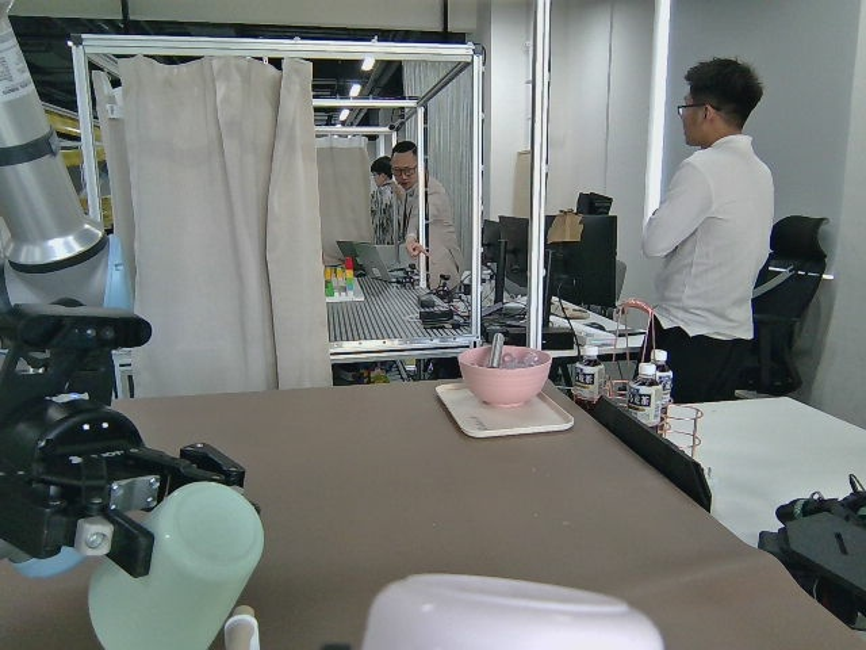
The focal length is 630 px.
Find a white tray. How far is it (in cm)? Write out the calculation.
Position in the image: (539, 416)
Endpoints: (447, 407), (572, 422)
Span in pixels = sqrt((572 - 447)**2 + (422 - 407)**2) = 126 px
Actual span ~ 25.4 cm
Distance = focal length * actual span / span in pixels = 630 * 25.4 / 126 = 127.0 cm
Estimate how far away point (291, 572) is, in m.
0.743
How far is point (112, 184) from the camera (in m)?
2.063
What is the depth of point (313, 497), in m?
0.930
